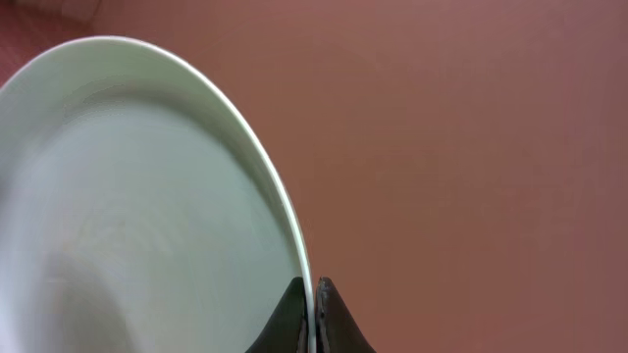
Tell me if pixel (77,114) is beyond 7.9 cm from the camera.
yes
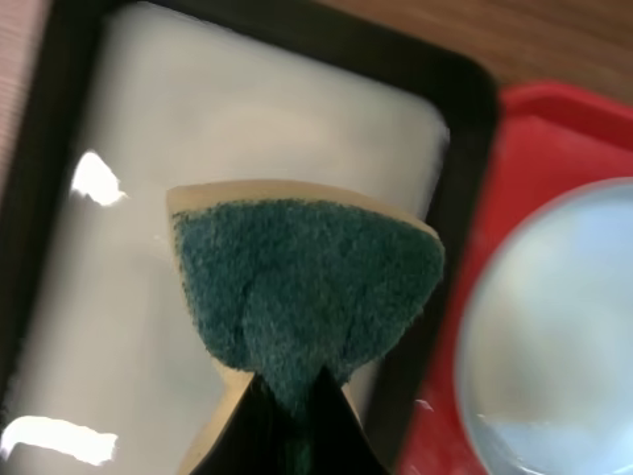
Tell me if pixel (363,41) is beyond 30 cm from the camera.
no
